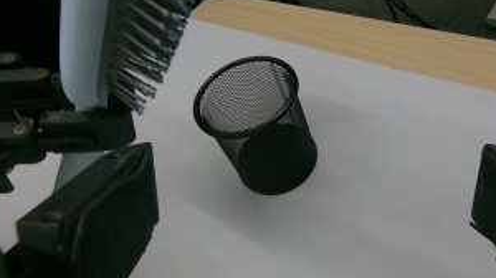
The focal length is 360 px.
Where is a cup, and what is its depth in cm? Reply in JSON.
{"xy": [247, 108], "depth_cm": 34.6}
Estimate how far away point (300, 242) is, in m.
0.307
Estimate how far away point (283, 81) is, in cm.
31.7
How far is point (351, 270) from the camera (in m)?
0.281
